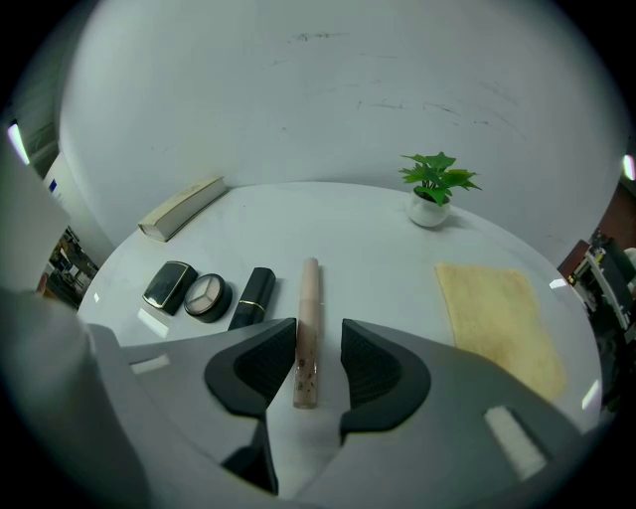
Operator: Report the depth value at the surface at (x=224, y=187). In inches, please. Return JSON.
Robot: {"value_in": 14.2}
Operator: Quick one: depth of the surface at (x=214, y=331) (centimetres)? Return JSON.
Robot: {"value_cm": 11.5}
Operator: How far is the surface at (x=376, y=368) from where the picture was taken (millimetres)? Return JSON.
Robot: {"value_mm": 66}
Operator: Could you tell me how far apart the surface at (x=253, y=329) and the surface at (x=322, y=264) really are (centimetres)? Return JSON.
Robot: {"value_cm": 10.0}
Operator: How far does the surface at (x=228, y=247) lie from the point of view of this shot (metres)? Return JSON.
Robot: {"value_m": 0.199}
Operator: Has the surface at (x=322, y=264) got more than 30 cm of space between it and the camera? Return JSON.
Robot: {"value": false}
